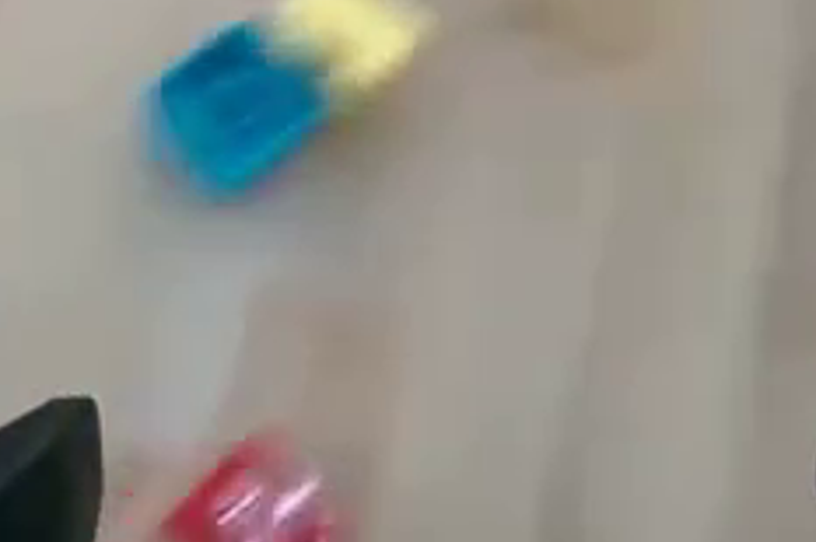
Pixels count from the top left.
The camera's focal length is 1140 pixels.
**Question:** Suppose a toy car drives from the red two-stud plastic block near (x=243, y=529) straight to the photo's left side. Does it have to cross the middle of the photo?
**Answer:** no

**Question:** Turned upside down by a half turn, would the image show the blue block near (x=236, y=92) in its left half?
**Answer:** no

